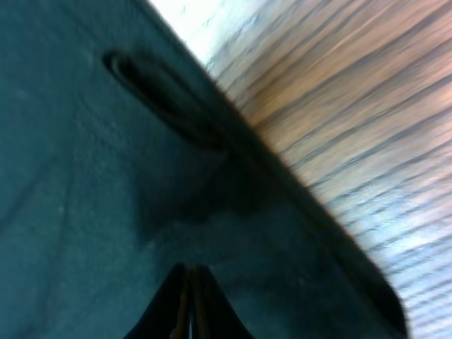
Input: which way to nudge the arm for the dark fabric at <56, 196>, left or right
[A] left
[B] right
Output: [A]
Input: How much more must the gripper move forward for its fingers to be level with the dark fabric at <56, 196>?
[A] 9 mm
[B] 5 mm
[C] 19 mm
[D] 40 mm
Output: [D]
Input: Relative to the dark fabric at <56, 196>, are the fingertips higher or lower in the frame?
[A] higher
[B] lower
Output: [B]
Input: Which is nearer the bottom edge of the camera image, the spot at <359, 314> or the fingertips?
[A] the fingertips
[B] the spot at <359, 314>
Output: [B]
